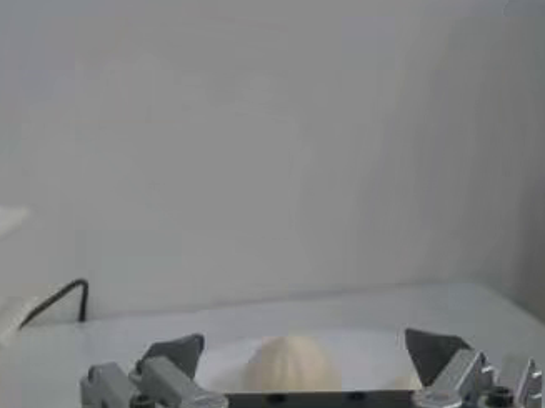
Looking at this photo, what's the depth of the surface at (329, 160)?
The z-distance from the camera to the surface at (329, 160) is 0.671 m.
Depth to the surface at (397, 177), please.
The range from the camera to the surface at (397, 177) is 0.683 m.
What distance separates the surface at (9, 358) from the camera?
From where the picture was taken, the surface at (9, 358) is about 0.600 m away.
